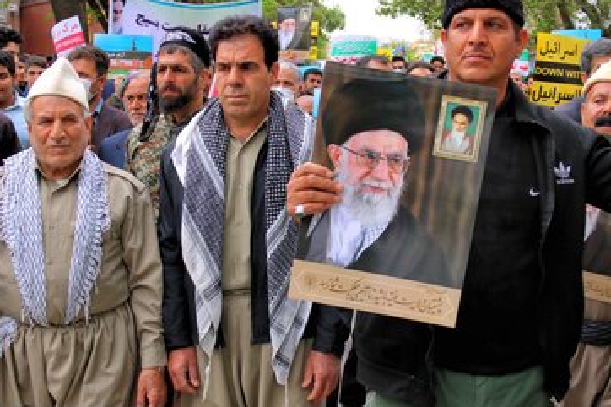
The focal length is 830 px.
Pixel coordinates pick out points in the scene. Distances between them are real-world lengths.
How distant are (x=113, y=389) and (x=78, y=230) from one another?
629 millimetres

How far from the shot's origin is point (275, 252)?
296 centimetres

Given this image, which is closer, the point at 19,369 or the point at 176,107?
the point at 19,369

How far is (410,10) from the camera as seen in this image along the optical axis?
26642 millimetres

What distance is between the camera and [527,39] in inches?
98.1

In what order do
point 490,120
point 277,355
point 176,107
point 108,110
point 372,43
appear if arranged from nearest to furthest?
point 490,120
point 277,355
point 176,107
point 108,110
point 372,43

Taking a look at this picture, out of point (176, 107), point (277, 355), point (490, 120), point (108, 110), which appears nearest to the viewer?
point (490, 120)

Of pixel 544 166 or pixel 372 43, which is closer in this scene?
pixel 544 166

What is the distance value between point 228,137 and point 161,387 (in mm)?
995

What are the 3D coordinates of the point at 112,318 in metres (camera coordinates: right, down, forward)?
(-0.75, 0.45, 3.21)

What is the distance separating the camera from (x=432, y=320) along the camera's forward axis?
216 cm

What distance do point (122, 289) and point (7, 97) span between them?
3.43 metres

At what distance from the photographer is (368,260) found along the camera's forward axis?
222cm

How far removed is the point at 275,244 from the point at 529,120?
1018 mm

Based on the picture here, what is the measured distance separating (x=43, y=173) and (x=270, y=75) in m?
0.96

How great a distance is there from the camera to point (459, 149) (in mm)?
2206

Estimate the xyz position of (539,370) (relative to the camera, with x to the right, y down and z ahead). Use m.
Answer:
(0.70, 0.50, 2.44)

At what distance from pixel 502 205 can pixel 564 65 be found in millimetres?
6511

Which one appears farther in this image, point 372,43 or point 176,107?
point 372,43

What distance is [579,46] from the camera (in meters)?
8.42

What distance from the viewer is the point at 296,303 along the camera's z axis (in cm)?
296

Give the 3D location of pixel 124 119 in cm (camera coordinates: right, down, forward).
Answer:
(-119, -55, 547)

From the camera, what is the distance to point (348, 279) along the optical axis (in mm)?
2214
